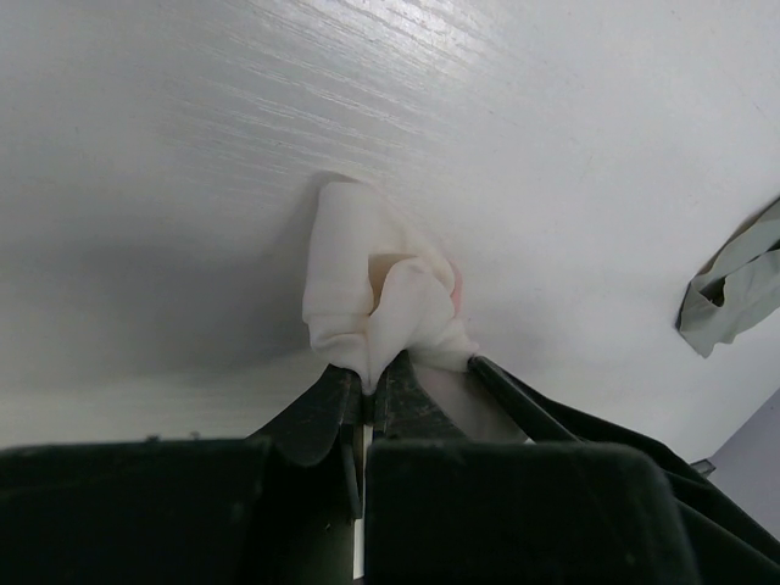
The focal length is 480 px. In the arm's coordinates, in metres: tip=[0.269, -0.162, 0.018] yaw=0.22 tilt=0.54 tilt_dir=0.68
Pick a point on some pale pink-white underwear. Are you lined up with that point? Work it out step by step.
Pale pink-white underwear: at (372, 285)
Going straight down, the gripper lands at: (357, 327)
Offset right in the picture: about 0.001 m
Offset up in the picture: about 0.024 m
Picture right, in the arm's axes = (cos(yaw), sin(yaw)) = (cos(0.22), sin(0.22)) = (0.976, 0.218)
Picture up, in the arm's axes = (-sin(yaw), cos(yaw)) = (-0.218, 0.976)
Move = offset right * picture right + offset up * picture up = 0.001 * (0.976, 0.218) + 0.024 * (-0.218, 0.976) = (-0.004, 0.024) m
Target = tip + move = (0.269, -0.162) + (-0.004, 0.024) = (0.265, -0.138) m
Distance to move = sqrt((-0.004)^2 + 0.024^2) = 0.024 m
Lined up (within 0.02 m)? 0.024 >= 0.02, so no
